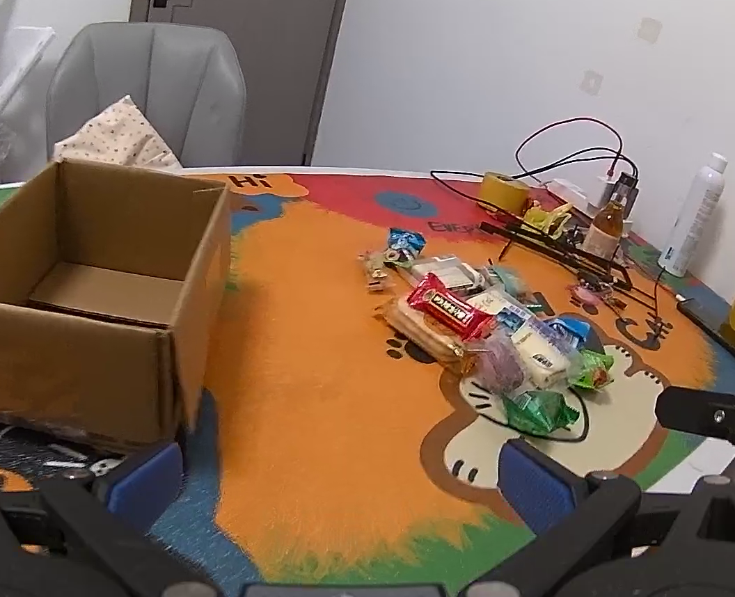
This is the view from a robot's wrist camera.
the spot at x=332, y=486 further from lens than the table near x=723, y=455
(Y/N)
N
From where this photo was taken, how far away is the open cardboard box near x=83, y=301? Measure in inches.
approximately 14.8 in
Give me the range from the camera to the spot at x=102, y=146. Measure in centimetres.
approximately 102.6 cm
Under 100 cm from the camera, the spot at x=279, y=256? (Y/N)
Y
